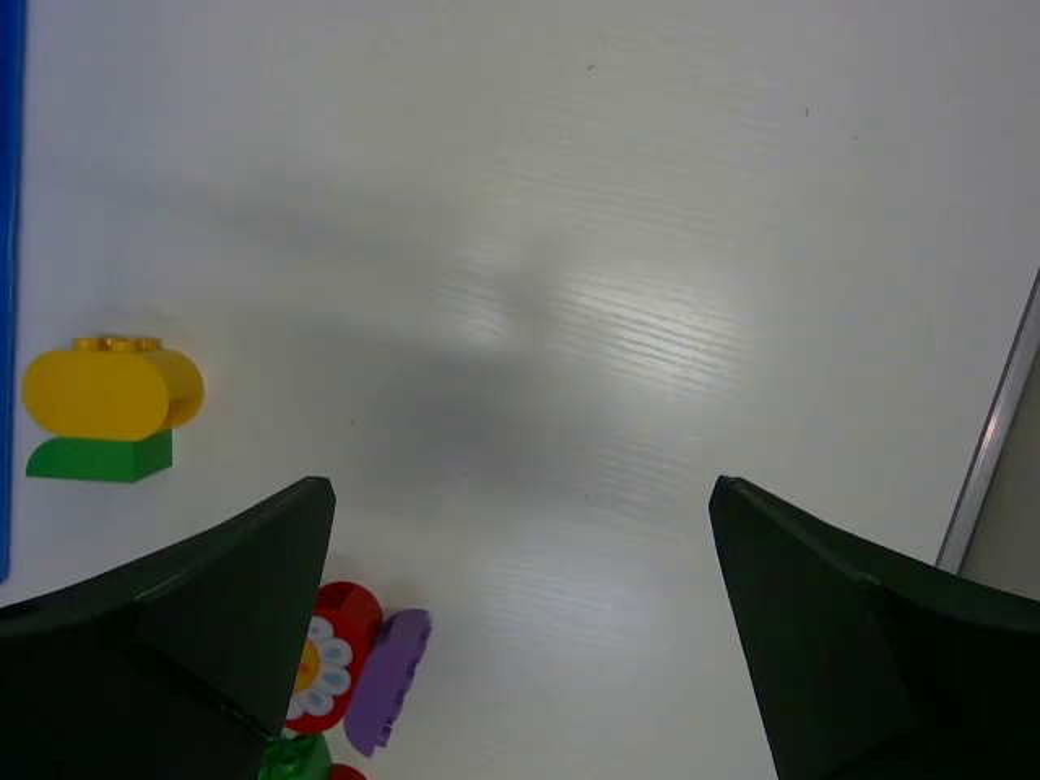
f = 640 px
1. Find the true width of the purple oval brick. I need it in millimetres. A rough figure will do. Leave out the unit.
22
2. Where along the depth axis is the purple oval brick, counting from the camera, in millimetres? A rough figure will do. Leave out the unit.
291
